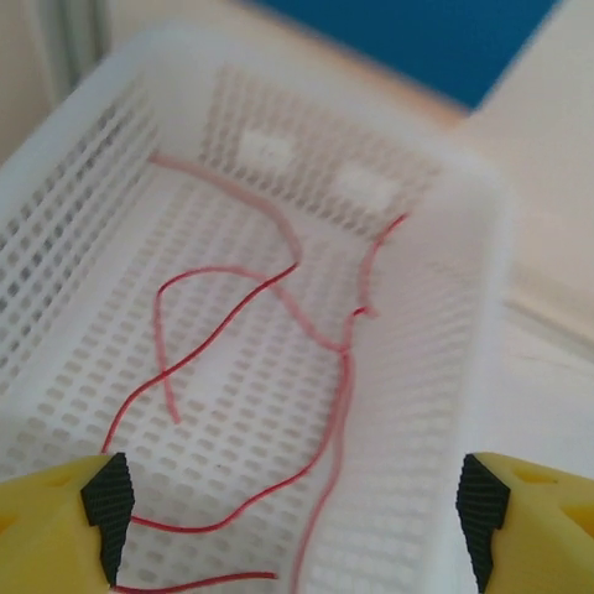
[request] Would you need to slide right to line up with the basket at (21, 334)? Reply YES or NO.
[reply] NO
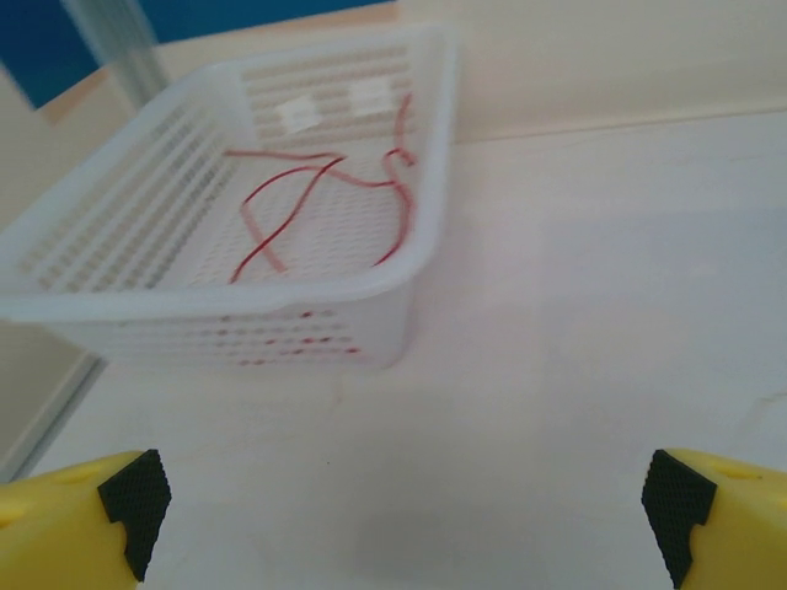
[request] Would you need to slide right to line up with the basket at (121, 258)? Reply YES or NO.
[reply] NO
